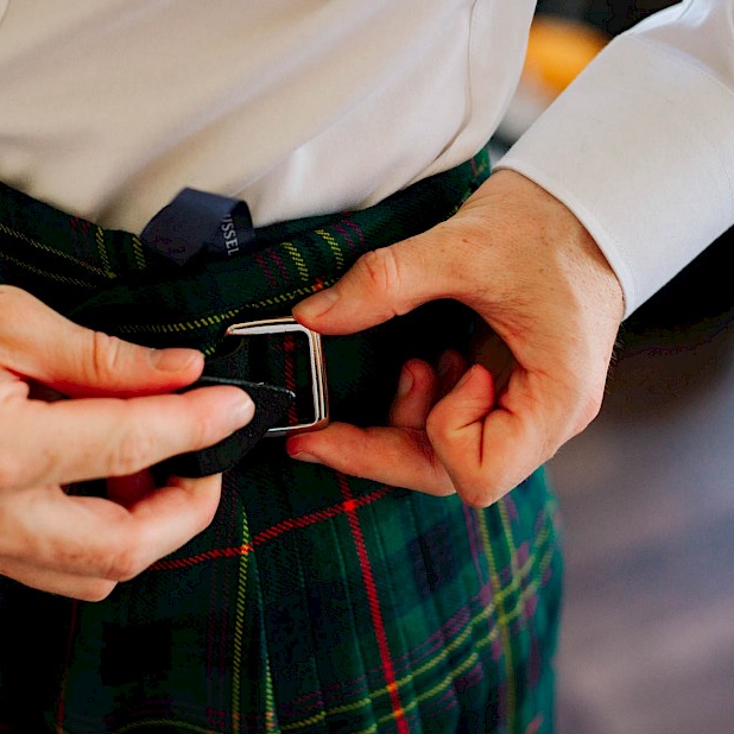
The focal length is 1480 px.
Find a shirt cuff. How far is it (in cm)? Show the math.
Location: (647, 159)
Edge pixels: (576, 78), (714, 238)
Size in pixels = √((714 − 576)² + (238 − 78)²) = 211 px
Actual size ≈ 8.1 cm
Depth = focal length × actual size / size in pixels = 1480 × 8.1 / 211 = 56.8 cm
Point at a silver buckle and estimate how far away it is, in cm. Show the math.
Location: (312, 368)
Edge pixels: (271, 320), (323, 428)
Size in pixels = √((323 − 271)² + (428 − 320)²) = 120 px
Actual size ≈ 4.5 cm
Depth = focal length × actual size / size in pixels = 1480 × 4.5 / 120 = 55.5 cm
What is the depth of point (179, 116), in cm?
52.5
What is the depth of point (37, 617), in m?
0.610
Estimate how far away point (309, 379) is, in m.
0.557
